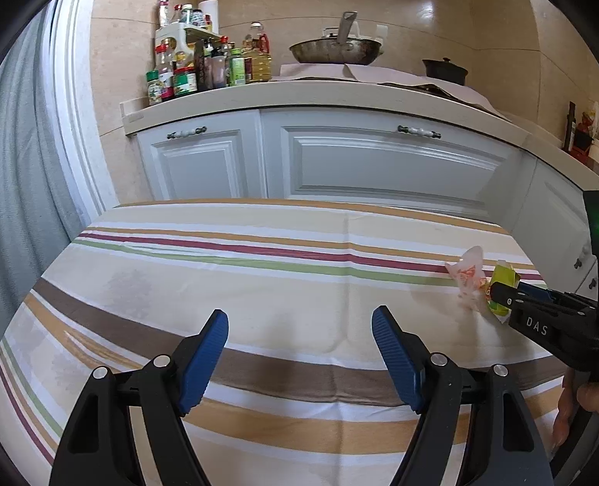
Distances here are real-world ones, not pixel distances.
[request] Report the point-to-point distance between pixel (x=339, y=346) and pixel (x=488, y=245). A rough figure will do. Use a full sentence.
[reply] The direct distance between pixel (x=339, y=346) and pixel (x=488, y=245) works out to 0.27 m.
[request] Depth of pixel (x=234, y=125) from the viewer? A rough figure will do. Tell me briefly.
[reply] Pixel (x=234, y=125) lies at roughly 0.52 m from the camera.
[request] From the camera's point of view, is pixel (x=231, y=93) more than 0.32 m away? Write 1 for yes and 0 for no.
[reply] 1
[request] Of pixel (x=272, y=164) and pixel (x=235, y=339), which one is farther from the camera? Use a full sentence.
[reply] When pixel (x=235, y=339) and pixel (x=272, y=164) are compared by camera distance, the farther is pixel (x=272, y=164).
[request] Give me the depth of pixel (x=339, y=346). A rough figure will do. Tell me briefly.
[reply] The camera sees pixel (x=339, y=346) at a depth of 0.16 m.
